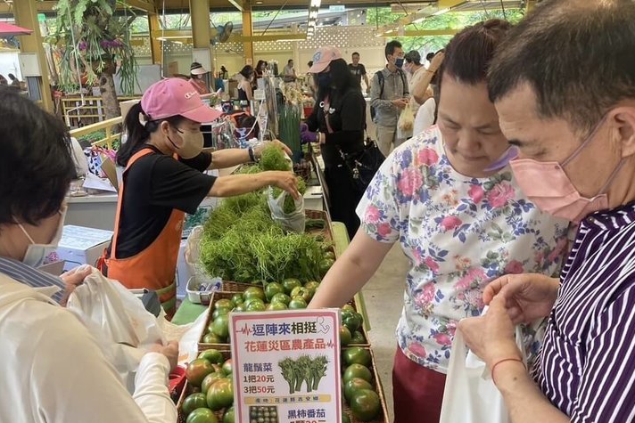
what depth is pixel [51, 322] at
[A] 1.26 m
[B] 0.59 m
[A] 1.26 m
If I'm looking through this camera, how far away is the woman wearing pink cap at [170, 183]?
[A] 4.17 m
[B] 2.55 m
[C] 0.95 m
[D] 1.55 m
[B] 2.55 m
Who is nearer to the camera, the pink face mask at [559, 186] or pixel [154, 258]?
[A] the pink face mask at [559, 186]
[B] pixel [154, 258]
[A] the pink face mask at [559, 186]
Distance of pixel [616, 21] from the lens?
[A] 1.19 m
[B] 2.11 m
[A] 1.19 m
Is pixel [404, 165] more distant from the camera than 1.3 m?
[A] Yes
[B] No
[A] Yes
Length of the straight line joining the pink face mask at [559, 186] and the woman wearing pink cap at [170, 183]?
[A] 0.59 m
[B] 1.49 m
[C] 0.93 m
[B] 1.49 m
